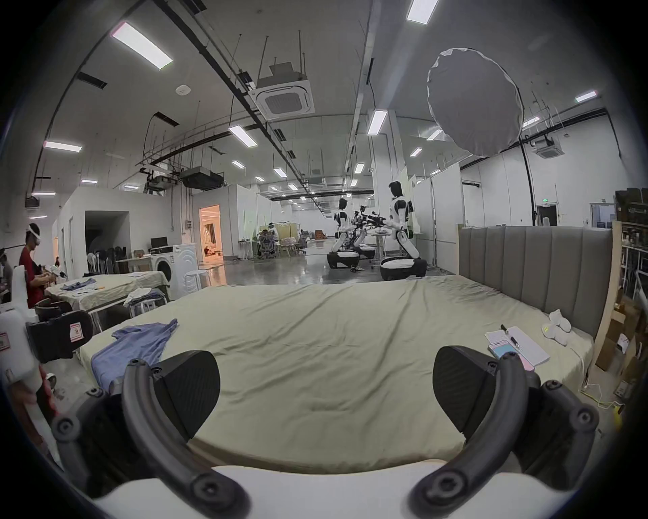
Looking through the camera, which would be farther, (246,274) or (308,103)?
(246,274)

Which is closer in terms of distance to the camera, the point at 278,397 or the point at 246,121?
the point at 278,397

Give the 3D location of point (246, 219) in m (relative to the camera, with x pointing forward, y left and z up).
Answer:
(7.776, 3.338, 1.737)

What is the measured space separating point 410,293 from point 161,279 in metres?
2.412

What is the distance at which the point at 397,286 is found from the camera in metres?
1.134

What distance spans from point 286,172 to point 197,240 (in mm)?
5126

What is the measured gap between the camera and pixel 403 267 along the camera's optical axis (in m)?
2.666

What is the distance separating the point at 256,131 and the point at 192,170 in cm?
281.0

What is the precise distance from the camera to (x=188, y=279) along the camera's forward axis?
226.2cm

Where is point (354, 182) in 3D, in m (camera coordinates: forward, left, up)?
(8.452, -1.452, 3.611)

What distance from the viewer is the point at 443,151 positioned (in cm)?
714.6

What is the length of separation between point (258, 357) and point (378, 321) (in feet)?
1.469

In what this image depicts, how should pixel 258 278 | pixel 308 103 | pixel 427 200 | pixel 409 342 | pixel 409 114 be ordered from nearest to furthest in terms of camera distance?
pixel 409 342 < pixel 308 103 < pixel 427 200 < pixel 258 278 < pixel 409 114

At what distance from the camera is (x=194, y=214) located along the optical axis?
280.86 inches

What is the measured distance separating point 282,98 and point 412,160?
7549 mm

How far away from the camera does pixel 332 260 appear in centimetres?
433.2

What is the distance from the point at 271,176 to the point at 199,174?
138.17 inches

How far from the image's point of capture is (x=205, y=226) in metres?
7.579

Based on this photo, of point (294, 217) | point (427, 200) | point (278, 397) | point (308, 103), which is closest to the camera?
point (278, 397)

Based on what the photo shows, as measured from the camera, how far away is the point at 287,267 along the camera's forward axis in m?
5.374

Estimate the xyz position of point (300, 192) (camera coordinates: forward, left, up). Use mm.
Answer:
(8739, 1103, 3174)

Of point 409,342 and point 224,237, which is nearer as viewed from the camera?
point 409,342

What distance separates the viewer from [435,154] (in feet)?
24.846
